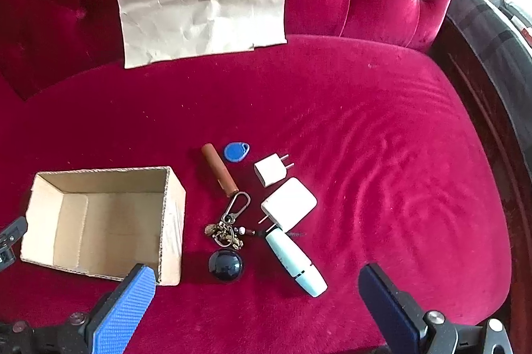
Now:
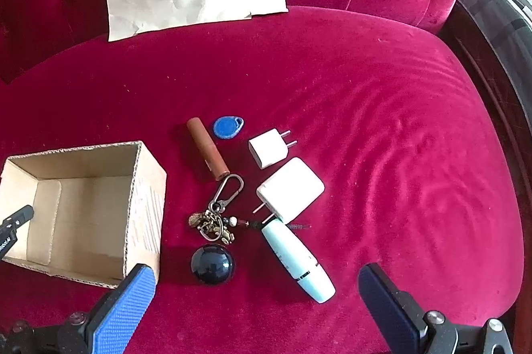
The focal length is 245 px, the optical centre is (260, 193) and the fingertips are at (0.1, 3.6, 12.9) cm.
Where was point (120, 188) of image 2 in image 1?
[147, 203]
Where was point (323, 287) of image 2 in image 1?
[317, 284]
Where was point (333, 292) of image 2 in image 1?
[325, 288]
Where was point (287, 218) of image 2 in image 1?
[286, 227]
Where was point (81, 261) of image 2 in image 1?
[109, 265]
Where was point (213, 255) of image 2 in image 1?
[227, 257]
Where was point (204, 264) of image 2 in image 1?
[219, 265]
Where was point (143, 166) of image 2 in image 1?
[171, 187]
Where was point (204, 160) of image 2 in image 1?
[217, 180]
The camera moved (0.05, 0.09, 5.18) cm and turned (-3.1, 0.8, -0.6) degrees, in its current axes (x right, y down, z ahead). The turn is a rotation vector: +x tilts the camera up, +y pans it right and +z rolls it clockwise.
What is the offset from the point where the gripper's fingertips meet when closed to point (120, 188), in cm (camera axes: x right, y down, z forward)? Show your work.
Match in image 1: (147, 203)
Lens distortion: too large to triangulate
Depth by eye: about 23.3 cm
Right of the camera: about -15.0 cm
Down from the camera: about -0.5 cm
From the fingertips = (right, down, depth) - fingertips = (-15.0, -0.5, 23.3) - (0.1, 3.6, 12.9) = (-15.1, -4.1, 10.4) cm
If I closed now, would that point be between the fingertips? no
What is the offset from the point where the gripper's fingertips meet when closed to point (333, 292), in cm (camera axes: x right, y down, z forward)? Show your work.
Match in image 1: (325, 288)
Lens distortion: large, but it mostly cancels out here
Corrected for the turn = (325, 288) rotated by (3.1, -0.8, 0.6) degrees = (319, 273)
Shift in y = 273 - 292 = -19 px
Pixels from centre = 273 - 193 = 80 px
Depth = (focal length * move down - pixels from centre * move ahead) / shift = (245 * 0.09 - 80 * 5.18) / (-19) = (22.05 - 414.4) / (-19) = -392.35 / (-19) = 20.7 cm
Right of the camera: about 6.7 cm
Down from the camera: about 9.2 cm
From the fingertips = (right, down, depth) - fingertips = (6.7, 9.2, 20.7) - (0.1, 3.6, 12.9) = (6.6, 5.6, 7.8) cm
If I closed now, would that point be between the fingertips? no
